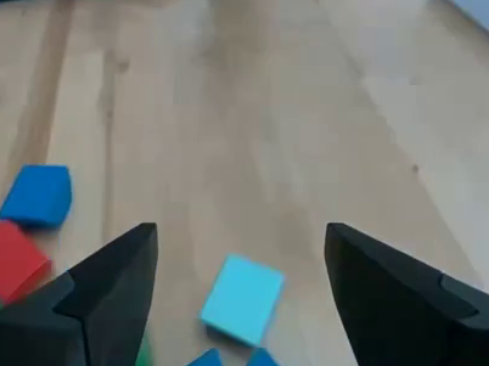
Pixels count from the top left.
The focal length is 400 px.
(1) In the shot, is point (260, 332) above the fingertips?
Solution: No.
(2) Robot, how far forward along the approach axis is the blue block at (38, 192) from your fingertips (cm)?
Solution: 11
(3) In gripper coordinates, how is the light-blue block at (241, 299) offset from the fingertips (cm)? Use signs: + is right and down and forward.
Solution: (1, 7, 6)
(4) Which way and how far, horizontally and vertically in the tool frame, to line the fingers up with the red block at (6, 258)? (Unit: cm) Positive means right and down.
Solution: (-11, 6)
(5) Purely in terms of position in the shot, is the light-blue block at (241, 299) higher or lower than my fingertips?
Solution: Lower.
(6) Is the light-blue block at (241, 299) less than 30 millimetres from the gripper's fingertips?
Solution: No.
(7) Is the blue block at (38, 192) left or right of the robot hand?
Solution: left
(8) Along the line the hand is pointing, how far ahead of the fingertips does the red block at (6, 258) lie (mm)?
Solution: 79
